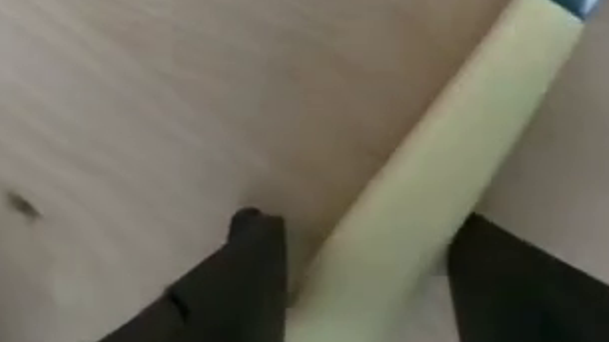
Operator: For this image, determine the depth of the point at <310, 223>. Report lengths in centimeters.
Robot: 10.1 centimeters.
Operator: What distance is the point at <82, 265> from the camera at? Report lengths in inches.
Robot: 4.1 inches.
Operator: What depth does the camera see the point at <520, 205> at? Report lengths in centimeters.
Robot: 9.9 centimeters.
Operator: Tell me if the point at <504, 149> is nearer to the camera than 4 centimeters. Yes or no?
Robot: No.
